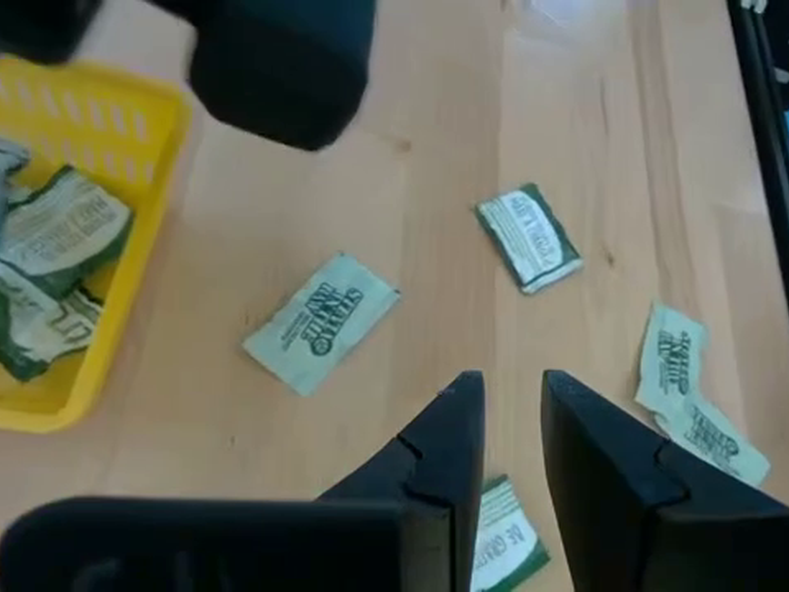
1. Determine which of the yellow bin near (97, 120) and the green-and-white packet near (346, 298) is farther from the gripper's fingertips and name it.
yellow bin
2. gripper left or right of the pale green Stevia packet near (543, 260)?
left
3. Which way does the pale green Stevia packet near (543, 260) have to go in the picture to reach the yellow bin near (97, 120)? Up or down?
up
4. Would going 11 in forward take the gripper's fingertips beyond the pale green Stevia packet near (543, 260)?
Yes.
